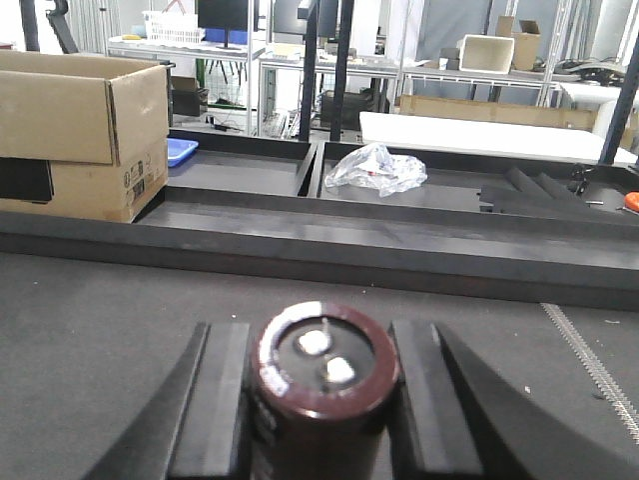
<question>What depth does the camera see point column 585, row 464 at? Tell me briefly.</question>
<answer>Roughly 7.0 cm.</answer>
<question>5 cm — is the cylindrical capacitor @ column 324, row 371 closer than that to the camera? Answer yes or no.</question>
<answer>No.</answer>
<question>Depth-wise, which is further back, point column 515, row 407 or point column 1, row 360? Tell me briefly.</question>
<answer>Probably point column 1, row 360.</answer>
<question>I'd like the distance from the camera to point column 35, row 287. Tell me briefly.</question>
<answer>The camera is 78.0 cm from point column 35, row 287.</answer>
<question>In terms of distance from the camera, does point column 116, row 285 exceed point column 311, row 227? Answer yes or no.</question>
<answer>No.</answer>
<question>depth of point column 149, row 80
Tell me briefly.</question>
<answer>That's 89.0 cm.</answer>
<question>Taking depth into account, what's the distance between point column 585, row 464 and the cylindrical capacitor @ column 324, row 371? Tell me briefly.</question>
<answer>Just about 4.1 cm.</answer>
